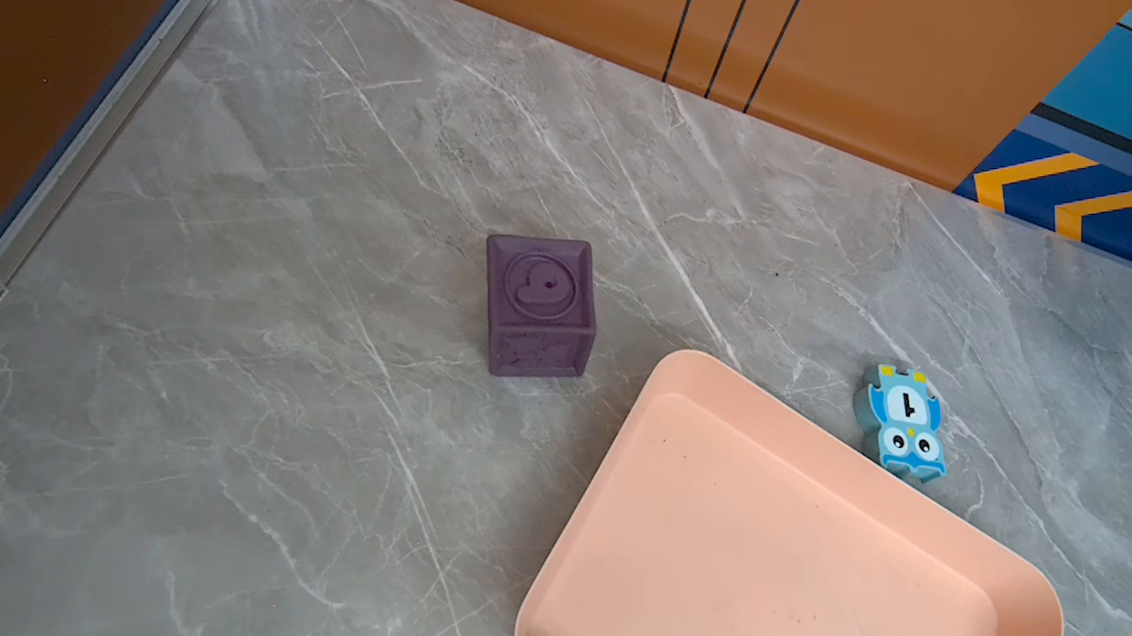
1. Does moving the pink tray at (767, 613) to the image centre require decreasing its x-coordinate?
yes
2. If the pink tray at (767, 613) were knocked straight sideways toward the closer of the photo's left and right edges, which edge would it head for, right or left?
right
